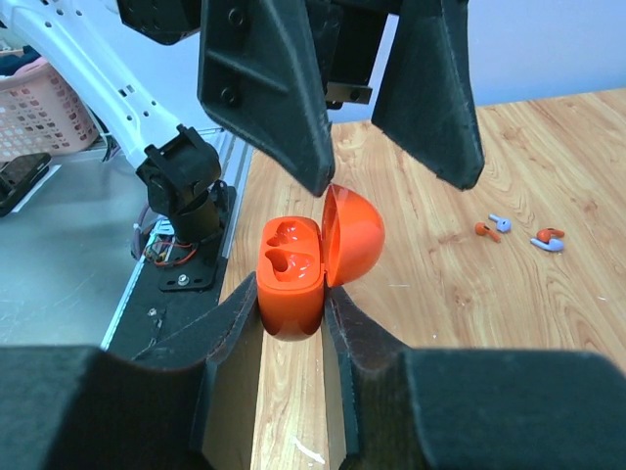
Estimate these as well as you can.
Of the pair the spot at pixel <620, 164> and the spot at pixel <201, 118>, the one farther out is the spot at pixel <201, 118>.
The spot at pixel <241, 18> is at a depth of 14.1cm.
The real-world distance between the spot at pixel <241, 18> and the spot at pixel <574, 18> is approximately 70.5cm.
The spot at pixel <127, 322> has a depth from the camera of 44.3cm.
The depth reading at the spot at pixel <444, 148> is 15.3cm.
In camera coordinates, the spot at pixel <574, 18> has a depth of 61.0cm.
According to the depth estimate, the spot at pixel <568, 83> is 68.0cm from the camera.
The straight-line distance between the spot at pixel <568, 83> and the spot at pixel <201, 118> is 69.0cm.
